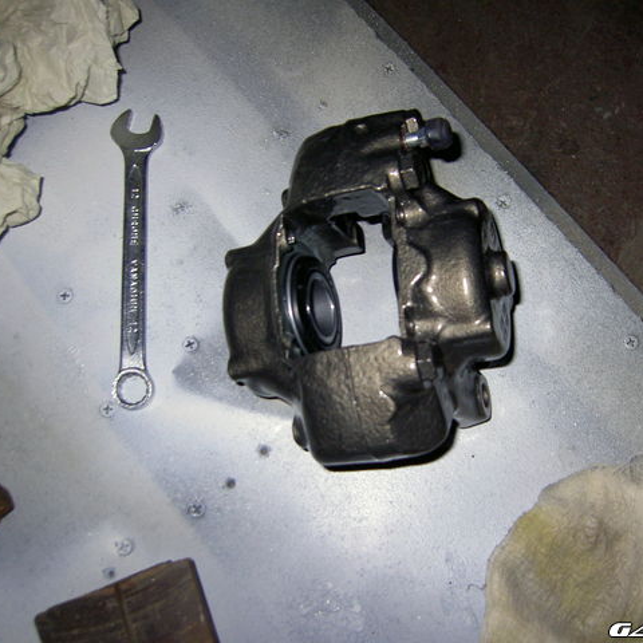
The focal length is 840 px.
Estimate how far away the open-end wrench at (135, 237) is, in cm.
44.1
